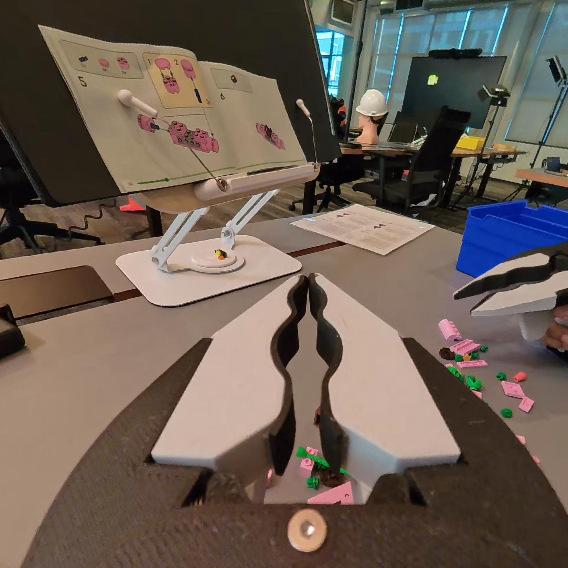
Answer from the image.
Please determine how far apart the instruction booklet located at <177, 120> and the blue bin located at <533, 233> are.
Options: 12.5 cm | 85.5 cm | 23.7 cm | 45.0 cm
45.0 cm
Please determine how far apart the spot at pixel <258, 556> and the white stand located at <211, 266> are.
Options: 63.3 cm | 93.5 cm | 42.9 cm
42.9 cm
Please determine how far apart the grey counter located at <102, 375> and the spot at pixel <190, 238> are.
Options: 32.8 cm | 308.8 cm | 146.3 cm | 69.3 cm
32.8 cm
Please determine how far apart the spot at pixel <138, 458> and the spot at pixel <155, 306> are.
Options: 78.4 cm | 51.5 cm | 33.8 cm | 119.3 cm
33.8 cm
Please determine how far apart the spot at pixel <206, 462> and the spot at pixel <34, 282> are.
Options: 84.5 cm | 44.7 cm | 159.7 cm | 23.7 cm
44.7 cm
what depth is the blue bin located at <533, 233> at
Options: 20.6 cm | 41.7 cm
41.7 cm
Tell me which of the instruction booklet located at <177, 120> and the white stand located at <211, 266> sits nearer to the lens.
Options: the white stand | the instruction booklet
the instruction booklet
